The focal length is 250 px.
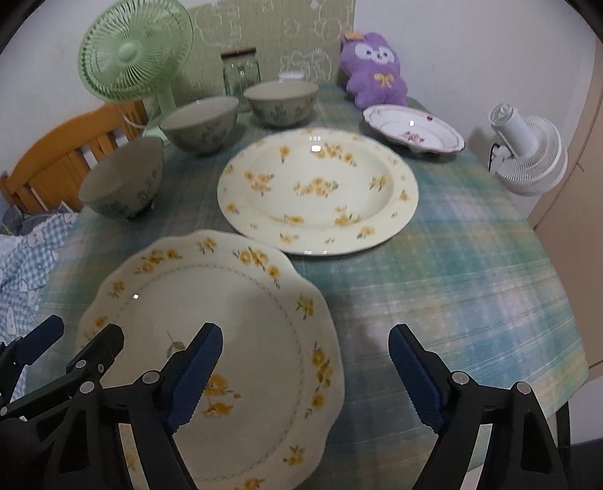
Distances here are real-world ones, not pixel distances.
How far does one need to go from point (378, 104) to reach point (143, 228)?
0.478 meters

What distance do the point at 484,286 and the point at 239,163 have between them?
0.962 feet

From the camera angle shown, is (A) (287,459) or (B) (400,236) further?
(B) (400,236)

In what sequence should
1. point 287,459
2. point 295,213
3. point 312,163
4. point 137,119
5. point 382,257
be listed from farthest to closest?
1. point 137,119
2. point 312,163
3. point 295,213
4. point 382,257
5. point 287,459

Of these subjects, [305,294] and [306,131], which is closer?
[305,294]

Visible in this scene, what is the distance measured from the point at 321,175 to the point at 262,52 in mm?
437

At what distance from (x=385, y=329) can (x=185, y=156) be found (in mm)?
375

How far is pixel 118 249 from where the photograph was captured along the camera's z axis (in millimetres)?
238

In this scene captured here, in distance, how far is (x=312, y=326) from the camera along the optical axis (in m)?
0.151

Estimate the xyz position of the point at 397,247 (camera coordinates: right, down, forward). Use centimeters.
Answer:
(9.2, 0.1, 22.4)

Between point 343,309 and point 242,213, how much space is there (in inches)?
4.69

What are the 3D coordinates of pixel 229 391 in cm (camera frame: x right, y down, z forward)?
(-5.1, 10.1, 14.3)

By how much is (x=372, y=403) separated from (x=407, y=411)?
2.8 cm

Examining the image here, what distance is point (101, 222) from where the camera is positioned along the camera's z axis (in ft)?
0.891

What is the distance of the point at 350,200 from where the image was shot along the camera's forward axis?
0.256 m

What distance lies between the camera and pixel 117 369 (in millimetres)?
140

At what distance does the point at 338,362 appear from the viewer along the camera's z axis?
0.130m

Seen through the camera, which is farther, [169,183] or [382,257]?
[169,183]

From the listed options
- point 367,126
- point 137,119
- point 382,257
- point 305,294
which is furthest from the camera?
point 137,119

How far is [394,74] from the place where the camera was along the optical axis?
40.6cm

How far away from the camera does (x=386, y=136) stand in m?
0.317

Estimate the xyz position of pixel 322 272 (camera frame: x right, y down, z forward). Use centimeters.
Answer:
(1.8, 2.4, 20.9)

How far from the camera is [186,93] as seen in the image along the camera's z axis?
1.664 feet
